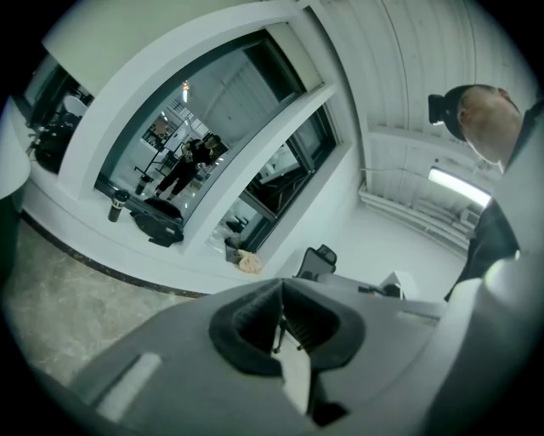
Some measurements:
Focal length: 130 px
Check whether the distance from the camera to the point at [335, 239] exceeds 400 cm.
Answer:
No
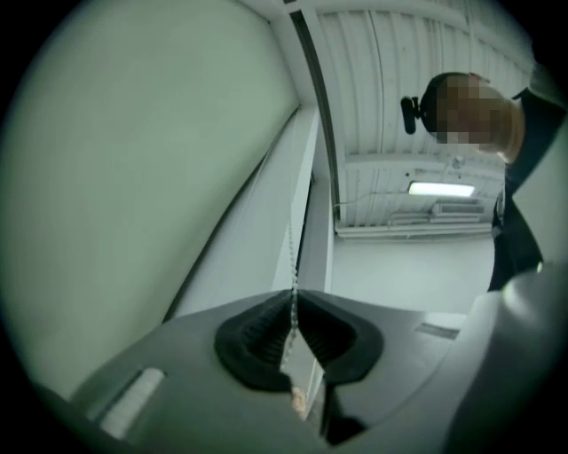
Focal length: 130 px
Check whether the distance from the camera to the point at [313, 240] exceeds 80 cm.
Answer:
Yes
